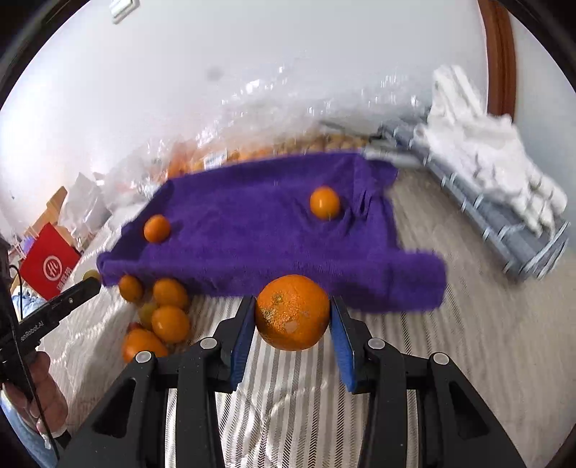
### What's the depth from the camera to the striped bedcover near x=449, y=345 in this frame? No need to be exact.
5 inches

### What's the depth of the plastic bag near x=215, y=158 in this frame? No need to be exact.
15 inches

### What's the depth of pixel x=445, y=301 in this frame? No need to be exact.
6 inches

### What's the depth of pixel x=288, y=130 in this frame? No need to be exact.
14 inches

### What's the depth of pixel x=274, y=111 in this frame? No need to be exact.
14 inches

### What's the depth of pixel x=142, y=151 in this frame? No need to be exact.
16 inches

